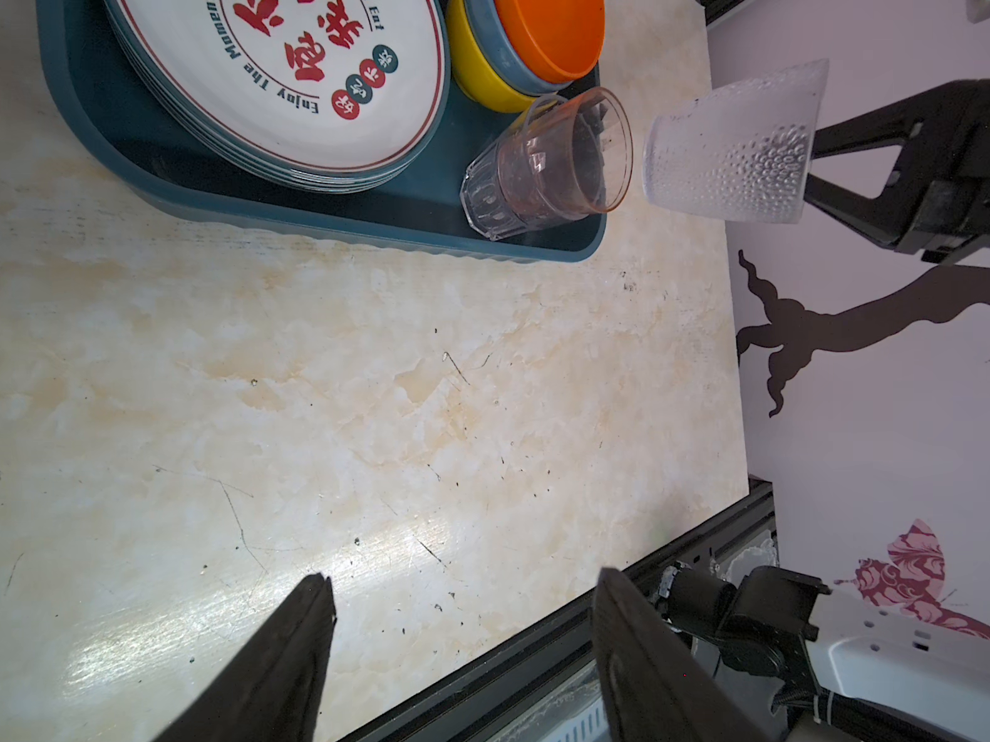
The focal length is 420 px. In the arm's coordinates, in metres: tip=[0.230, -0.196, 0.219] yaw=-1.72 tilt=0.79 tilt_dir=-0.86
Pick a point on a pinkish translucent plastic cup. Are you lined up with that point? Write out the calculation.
Pinkish translucent plastic cup: pixel (550, 176)
Going straight down, the gripper lands at: (272, 476)
Error right in the picture ≈ 0.144 m
Error up in the picture ≈ 0.181 m
Picture right, in the arm's axes = (cos(yaw), sin(yaw)) = (cos(-1.72), sin(-1.72)) = (-0.149, -0.989)
Picture up, in the arm's axes = (-sin(yaw), cos(yaw)) = (0.989, -0.149)
Move = error right × picture right + error up × picture up = 0.144 × (-0.149, -0.989) + 0.181 × (0.989, -0.149) = (0.158, -0.169) m
Target = tip + move = (0.230, -0.196) + (0.158, -0.169) = (0.388, -0.365) m
Distance to move = √(0.158² + (-0.169)²) = 0.231 m
Lined up (within 0.02 m)? 0.231 ≥ 0.02, so no
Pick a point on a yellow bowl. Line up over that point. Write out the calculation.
Yellow bowl: pixel (479, 82)
Going straight down, the gripper lands at: (272, 476)
Error right in the picture ≈ 0.128 m
Error up in the picture ≈ 0.273 m
Picture right, in the arm's axes = (cos(yaw), sin(yaw)) = (cos(-1.72), sin(-1.72)) = (-0.149, -0.989)
Picture up, in the arm's axes = (-sin(yaw), cos(yaw)) = (0.989, -0.149)
Move = error right × picture right + error up × picture up = 0.128 × (-0.149, -0.989) + 0.273 × (0.989, -0.149) = (0.251, -0.167) m
Target = tip + move = (0.230, -0.196) + (0.251, -0.167) = (0.481, -0.363) m
Distance to move = √(0.251² + (-0.167)²) = 0.301 m
Lined up to begin with (within 0.02 m)? 0.301 ≥ 0.02, so no
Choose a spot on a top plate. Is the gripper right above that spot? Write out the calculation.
Top plate: pixel (320, 82)
Going straight down, the gripper lands at: (272, 476)
Error right in the picture ≈ 0.012 m
Error up in the picture ≈ 0.233 m
Picture right, in the arm's axes = (cos(yaw), sin(yaw)) = (cos(-1.72), sin(-1.72)) = (-0.149, -0.989)
Picture up, in the arm's axes = (-sin(yaw), cos(yaw)) = (0.989, -0.149)
Move = error right × picture right + error up × picture up = 0.012 × (-0.149, -0.989) + 0.233 × (0.989, -0.149) = (0.229, -0.047) m
Target = tip + move = (0.230, -0.196) + (0.229, -0.047) = (0.459, -0.243) m
Distance to move = √(0.229² + (-0.047)²) = 0.234 m
Lined up (within 0.02 m)? 0.234 ≥ 0.02, so no
